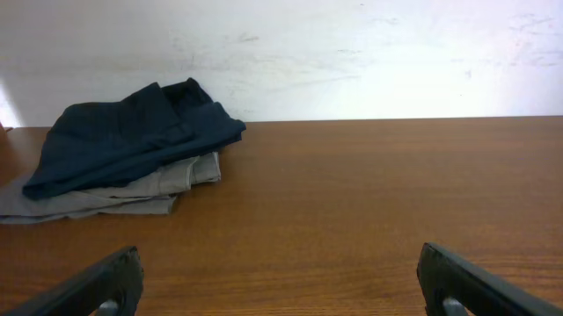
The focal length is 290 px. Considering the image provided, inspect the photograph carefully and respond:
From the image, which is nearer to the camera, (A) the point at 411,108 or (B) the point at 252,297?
(B) the point at 252,297

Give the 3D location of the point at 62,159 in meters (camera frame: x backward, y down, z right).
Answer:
(-0.390, 0.001, -0.301)

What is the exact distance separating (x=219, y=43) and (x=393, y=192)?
0.415m

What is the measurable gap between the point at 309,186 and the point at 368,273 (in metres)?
0.157

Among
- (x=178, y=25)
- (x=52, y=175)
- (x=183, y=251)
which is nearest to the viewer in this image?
(x=183, y=251)

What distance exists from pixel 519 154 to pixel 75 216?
696mm

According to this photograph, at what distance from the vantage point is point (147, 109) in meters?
0.509

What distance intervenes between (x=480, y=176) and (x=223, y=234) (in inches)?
15.39

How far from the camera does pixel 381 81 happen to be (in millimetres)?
590

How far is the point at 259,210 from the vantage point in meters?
0.374

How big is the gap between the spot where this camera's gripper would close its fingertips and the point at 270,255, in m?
0.225

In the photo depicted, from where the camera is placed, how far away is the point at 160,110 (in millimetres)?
500

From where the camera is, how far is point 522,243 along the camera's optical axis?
1.043 feet

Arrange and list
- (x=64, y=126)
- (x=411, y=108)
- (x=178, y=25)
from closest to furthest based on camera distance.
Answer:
(x=64, y=126)
(x=178, y=25)
(x=411, y=108)

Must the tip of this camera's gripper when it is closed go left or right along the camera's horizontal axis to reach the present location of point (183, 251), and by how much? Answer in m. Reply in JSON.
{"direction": "left", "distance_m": 0.107}

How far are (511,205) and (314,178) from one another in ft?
0.867

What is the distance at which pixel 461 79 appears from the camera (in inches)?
23.29

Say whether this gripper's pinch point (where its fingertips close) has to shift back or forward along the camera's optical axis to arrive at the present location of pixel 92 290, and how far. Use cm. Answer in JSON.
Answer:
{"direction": "back", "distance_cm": 2.4}

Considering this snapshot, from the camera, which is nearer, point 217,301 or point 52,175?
point 217,301

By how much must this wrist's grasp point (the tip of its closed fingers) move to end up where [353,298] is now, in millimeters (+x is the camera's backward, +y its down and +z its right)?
(-169, 96, 68)

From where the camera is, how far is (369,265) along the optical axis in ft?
0.971

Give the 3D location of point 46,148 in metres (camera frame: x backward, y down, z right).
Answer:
(-0.411, -0.015, -0.342)

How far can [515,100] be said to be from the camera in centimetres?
61.5

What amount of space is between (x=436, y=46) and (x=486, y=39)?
9.6 centimetres

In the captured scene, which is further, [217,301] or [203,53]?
[203,53]

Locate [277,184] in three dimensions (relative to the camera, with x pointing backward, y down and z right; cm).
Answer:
(-42.2, 3.8, -0.6)

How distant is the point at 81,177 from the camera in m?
0.367
